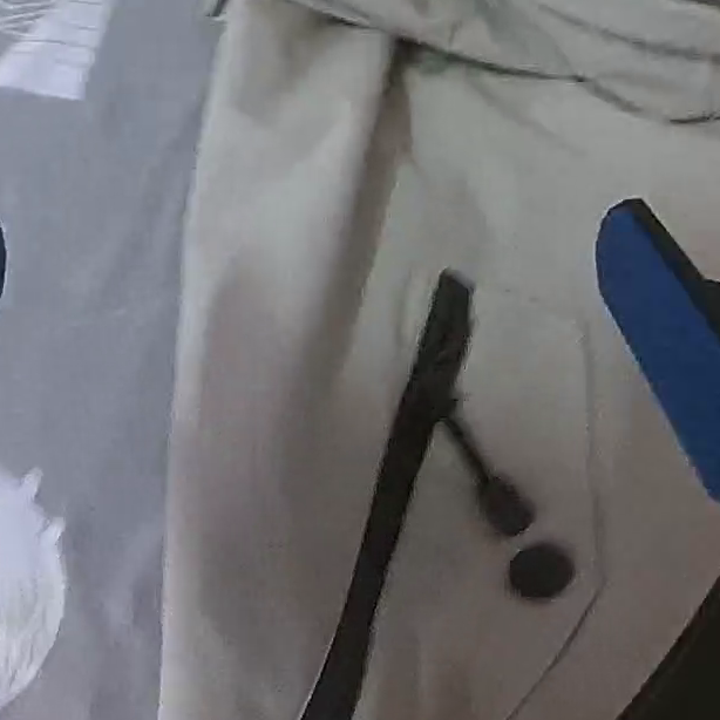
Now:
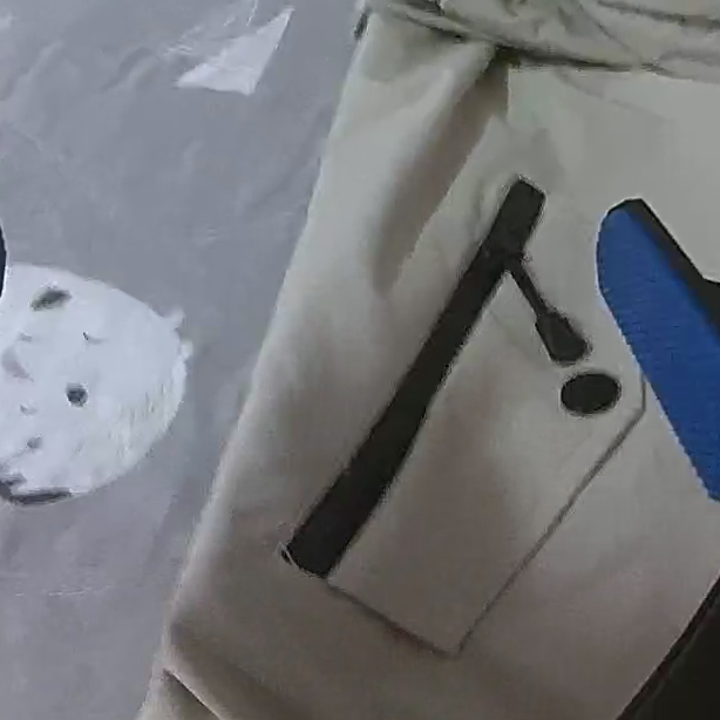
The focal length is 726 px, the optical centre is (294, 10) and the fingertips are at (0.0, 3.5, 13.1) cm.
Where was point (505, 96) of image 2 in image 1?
[409, 121]
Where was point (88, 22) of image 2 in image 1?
out of view
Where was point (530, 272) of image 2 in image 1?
[465, 420]
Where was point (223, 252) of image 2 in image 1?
[76, 369]
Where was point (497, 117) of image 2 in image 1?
[406, 160]
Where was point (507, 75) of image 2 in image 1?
[408, 86]
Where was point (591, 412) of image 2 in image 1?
[546, 596]
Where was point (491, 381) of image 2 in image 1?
[439, 556]
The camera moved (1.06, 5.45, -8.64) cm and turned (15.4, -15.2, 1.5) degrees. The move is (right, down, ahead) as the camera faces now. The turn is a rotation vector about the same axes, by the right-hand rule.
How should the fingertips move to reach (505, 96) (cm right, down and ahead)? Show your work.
Same point in image 1: (409, 121)
Lens distortion: small
Without the rotation = (409, 121) rotated by (-15.4, 15.2, -1.5) degrees = (648, 349)
Parallax in y = 349 - 96 = 253 px
Pixels from centre = 349 - 10 = 339 px
Depth = (focal length · move down - pixels from centre · move ahead) / parallax = (726 · 5.45 - 339 · (-8.64)) / 253 = (3956.7 - (-2928.96)) / 253 = 6885.66 / 253 = 27.2 cm
Right of the camera ≈ 8.2 cm
Down from the camera ≈ 3.4 cm
Offset = (right, down, depth) - fingertips = (8.2, 3.4, 27.2) - (0.0, 3.5, 13.1) = (8.2, -0.1, 14.1) cm
Between the fingers? no
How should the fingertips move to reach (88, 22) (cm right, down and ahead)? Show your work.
Same point in image 1: out of view, so can't triangulate
Depth by eye ≈ 36.6 cm
Right of the camera ≈ -10.7 cm
Down from the camera ≈ 0.7 cm
Offset = (right, down, depth) - fingertips = (-10.7, 0.7, 36.6) - (0.0, 3.5, 13.1) = (-10.7, -2.8, 23.5) cm
Between the fingers? no
